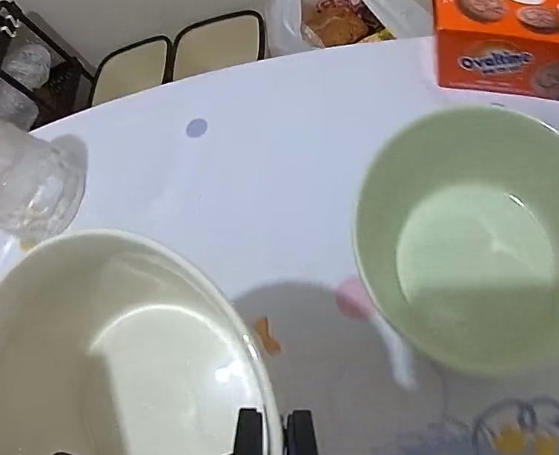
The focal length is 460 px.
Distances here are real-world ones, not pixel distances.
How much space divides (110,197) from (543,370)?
0.984 feet

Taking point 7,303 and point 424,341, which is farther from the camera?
point 424,341

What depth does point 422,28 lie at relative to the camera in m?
0.762

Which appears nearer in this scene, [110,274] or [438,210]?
[110,274]

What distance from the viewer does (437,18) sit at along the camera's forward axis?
0.218m

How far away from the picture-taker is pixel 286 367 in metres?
0.239

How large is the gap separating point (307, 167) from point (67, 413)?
0.190 m

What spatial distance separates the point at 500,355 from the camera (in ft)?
0.629

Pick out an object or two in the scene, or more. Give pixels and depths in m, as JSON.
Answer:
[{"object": "large green bowl", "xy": [488, 243], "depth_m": 0.228}, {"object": "orange Ovaltine box", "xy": [528, 38], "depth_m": 0.200}]

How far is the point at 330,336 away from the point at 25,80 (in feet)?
3.009

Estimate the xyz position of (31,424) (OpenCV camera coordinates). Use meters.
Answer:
(-0.094, 0.070, 0.140)

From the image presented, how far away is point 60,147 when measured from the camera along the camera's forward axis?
35.2 centimetres

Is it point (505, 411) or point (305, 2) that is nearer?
point (505, 411)

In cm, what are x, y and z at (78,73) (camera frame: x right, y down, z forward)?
(-50.8, -41.4, 105.3)

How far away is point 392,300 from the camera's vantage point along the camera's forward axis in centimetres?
19.9

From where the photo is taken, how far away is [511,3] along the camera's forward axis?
8.17 inches

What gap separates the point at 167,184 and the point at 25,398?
0.609 feet

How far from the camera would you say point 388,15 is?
71.0 cm
